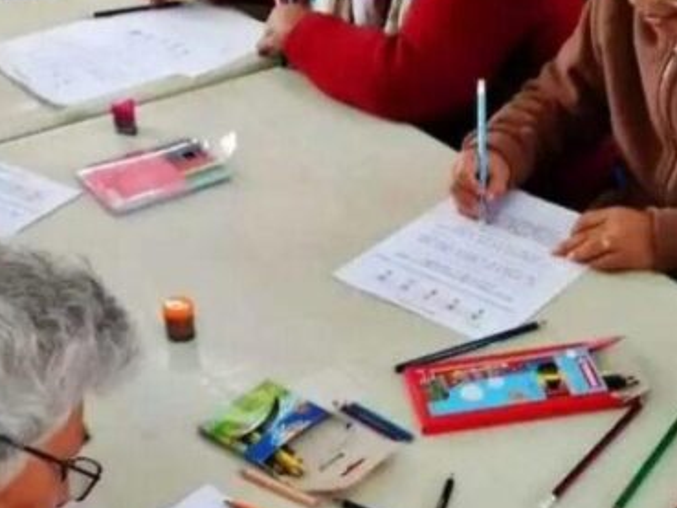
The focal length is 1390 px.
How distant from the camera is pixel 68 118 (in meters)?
2.00

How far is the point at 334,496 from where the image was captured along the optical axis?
50.2 inches

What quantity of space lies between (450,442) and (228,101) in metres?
0.86

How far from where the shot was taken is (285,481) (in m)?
1.29

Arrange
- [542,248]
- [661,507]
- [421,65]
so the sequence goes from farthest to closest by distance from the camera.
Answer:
[421,65] > [542,248] > [661,507]

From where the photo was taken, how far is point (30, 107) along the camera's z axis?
2.04m

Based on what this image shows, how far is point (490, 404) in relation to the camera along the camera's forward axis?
1.37 metres

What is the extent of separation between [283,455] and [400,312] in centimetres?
28

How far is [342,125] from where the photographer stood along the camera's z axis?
1976 mm

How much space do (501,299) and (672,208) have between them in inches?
15.7

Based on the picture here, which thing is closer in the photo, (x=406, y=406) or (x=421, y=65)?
(x=406, y=406)

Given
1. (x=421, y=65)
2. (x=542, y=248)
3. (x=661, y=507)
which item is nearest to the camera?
(x=661, y=507)

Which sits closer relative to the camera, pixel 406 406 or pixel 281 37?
pixel 406 406

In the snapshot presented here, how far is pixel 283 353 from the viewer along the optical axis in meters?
1.48

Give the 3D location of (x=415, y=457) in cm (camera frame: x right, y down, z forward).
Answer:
(7, 19, 132)

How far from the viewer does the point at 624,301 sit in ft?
5.07

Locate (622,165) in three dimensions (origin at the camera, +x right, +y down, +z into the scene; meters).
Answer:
(0.41, -0.13, 2.00)

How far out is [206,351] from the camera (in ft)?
4.86

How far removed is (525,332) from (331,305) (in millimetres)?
221

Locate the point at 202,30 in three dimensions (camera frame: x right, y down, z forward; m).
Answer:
(-0.22, -0.37, 2.29)

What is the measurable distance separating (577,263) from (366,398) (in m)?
0.35

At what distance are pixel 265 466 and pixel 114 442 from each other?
0.15 m
